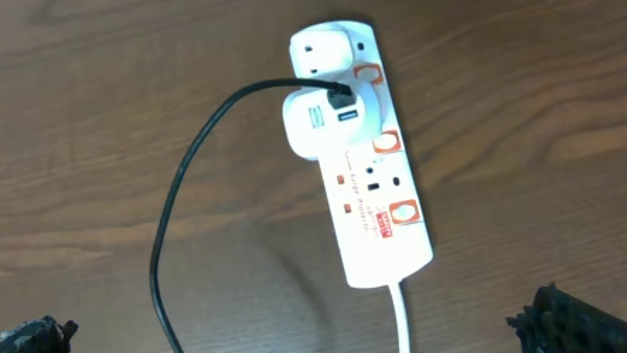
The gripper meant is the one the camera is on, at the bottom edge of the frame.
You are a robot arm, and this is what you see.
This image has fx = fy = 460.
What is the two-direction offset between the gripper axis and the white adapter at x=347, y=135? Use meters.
right by 0.046 meters; down by 0.037 meters
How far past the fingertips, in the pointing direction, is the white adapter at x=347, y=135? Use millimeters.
233 millimeters
